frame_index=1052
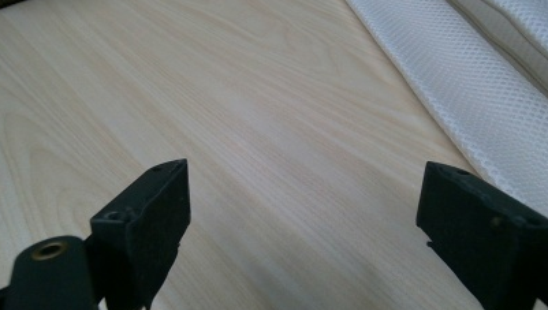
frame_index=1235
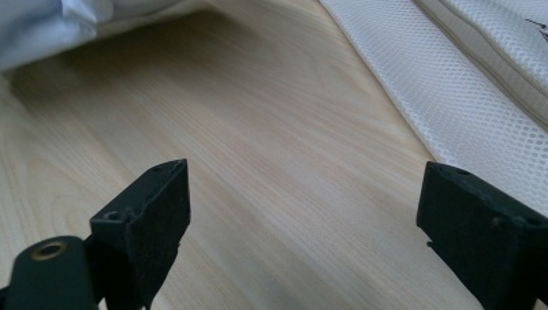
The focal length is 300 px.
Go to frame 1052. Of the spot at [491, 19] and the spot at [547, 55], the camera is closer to the spot at [547, 55].
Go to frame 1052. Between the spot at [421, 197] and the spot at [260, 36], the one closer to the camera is the spot at [421, 197].
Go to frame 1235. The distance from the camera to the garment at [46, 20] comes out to 16 cm.
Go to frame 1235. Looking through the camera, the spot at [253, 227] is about 14 cm away.
